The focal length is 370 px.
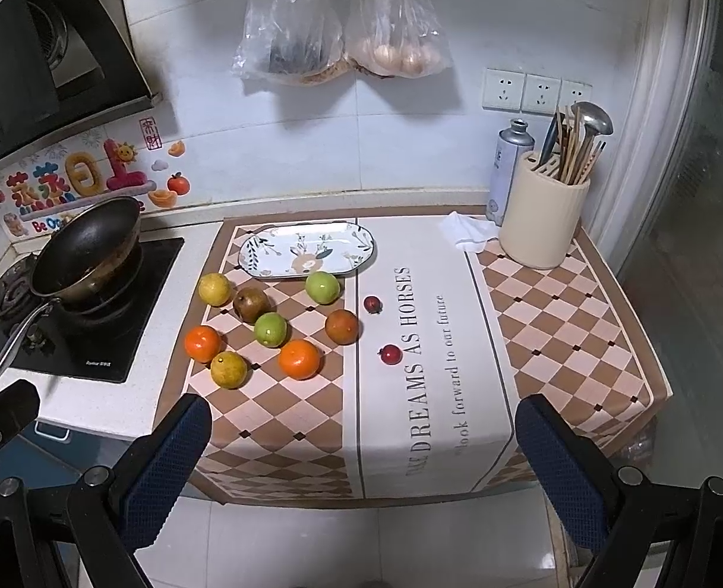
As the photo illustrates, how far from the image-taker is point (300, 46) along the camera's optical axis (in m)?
0.49

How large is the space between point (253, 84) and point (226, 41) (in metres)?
0.11

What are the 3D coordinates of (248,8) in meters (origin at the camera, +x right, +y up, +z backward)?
(-0.179, 0.450, -0.429)

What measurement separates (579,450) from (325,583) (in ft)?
3.98

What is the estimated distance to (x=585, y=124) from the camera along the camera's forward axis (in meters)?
0.52

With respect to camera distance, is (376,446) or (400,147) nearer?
(376,446)

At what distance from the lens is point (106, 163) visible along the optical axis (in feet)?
2.35

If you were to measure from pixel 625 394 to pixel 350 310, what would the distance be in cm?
51.6

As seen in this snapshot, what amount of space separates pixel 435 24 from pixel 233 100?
426 mm

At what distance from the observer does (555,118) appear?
0.57 metres

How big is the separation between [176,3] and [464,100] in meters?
0.63

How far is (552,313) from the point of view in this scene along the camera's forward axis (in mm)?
619

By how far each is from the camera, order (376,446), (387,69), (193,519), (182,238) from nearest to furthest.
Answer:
(376,446)
(387,69)
(182,238)
(193,519)

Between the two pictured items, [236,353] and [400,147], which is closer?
[236,353]

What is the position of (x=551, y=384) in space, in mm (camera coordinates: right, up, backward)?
(310, -149, -532)

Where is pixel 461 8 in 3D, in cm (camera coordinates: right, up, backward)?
(18.8, 53.4, -51.5)

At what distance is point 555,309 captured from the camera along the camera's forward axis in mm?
625

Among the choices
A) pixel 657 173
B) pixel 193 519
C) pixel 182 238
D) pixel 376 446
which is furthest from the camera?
pixel 193 519

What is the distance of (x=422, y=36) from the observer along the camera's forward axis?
49.1 centimetres

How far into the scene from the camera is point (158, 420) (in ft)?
1.65

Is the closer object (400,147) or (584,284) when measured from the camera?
(584,284)

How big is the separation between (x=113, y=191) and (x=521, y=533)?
5.325 feet

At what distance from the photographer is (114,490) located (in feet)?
0.20
